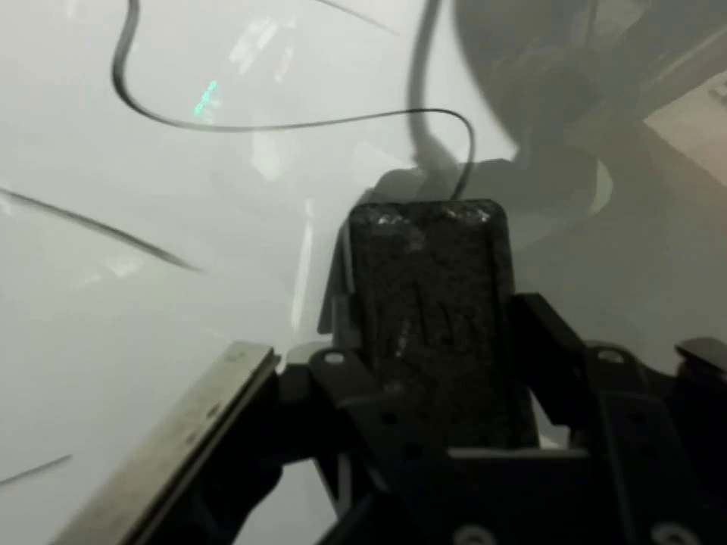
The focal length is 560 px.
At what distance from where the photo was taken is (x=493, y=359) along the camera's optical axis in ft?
0.508

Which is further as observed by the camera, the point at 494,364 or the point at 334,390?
the point at 494,364

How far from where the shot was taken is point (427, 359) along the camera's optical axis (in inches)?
5.99

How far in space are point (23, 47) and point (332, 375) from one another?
0.564ft

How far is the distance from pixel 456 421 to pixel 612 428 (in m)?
0.060

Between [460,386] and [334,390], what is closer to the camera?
[334,390]

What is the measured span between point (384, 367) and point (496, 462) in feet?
0.189

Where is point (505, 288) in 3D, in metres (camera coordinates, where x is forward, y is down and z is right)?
(0.161, 0.004, 0.041)

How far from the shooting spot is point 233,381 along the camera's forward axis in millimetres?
114

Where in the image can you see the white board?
[88, 364]

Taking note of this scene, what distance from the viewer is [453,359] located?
0.503 feet

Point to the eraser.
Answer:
(425, 258)

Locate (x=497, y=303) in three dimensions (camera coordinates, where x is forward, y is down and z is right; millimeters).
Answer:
(160, 9, 38)

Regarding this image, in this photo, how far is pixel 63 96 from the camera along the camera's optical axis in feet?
0.640

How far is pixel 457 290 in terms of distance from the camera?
0.522 feet

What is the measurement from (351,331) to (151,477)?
0.071 metres

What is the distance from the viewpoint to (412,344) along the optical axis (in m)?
0.153

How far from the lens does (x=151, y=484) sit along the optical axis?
8.4 centimetres
